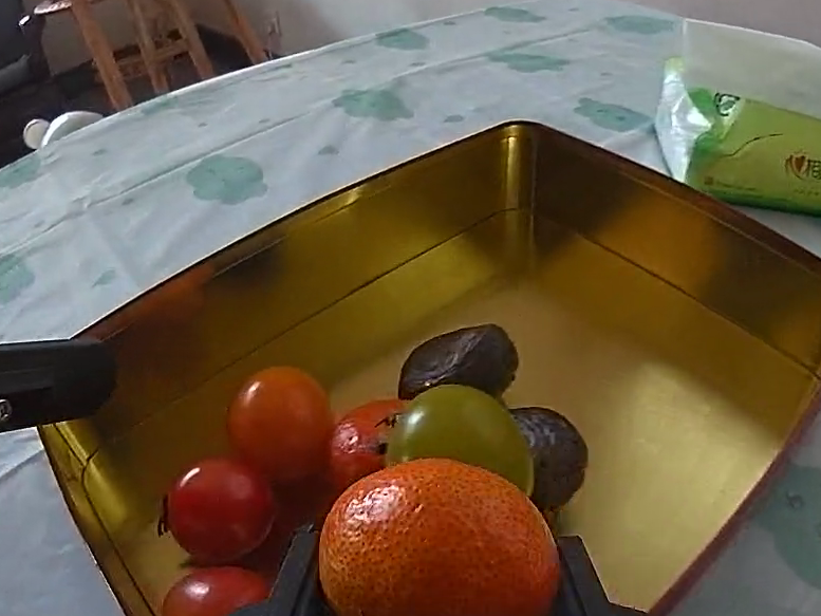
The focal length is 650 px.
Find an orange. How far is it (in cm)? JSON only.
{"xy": [441, 565], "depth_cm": 9.5}
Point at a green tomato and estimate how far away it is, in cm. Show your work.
Location: (446, 423)
Opposite edges: (397, 418), (528, 446)
Apparent size = √((528 − 397)² + (446 − 418)²) = 134 px
Physical size ≈ 3.1 cm
Distance = focal length × physical size / apparent size = 650 × 3.1 / 134 = 15.0 cm
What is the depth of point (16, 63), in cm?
163.3
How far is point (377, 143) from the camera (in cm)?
37.0
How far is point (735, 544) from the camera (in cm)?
18.3
